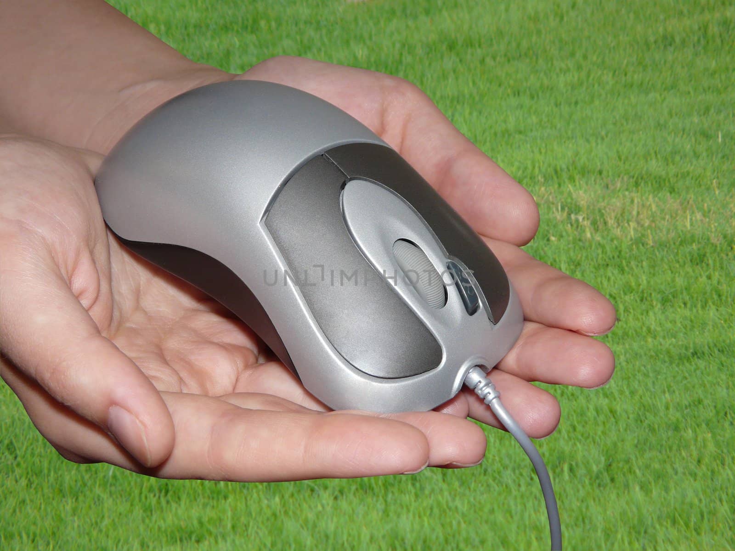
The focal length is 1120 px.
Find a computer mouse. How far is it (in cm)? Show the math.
Position in the image: (313, 242)
Edge pixels: (134, 128), (495, 363)
Size in pixels = √((495 − 134)² + (363 − 128)²) = 431 px
Actual size ≈ 10.9 cm
Depth = focal length × actual size / size in pixels = 1120 × 10.9 / 431 = 28.3 cm
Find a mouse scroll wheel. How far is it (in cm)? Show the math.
Position in the image: (421, 272)
Edge pixels: (398, 240), (443, 306)
Size in pixels = √((443 − 398)² + (306 − 240)²) = 80 px
Actual size ≈ 2.0 cm
Depth = focal length × actual size / size in pixels = 1120 × 2.0 / 80 = 28.0 cm
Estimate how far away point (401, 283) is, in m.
0.273
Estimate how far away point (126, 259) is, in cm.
31.6
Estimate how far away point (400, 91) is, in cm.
36.7
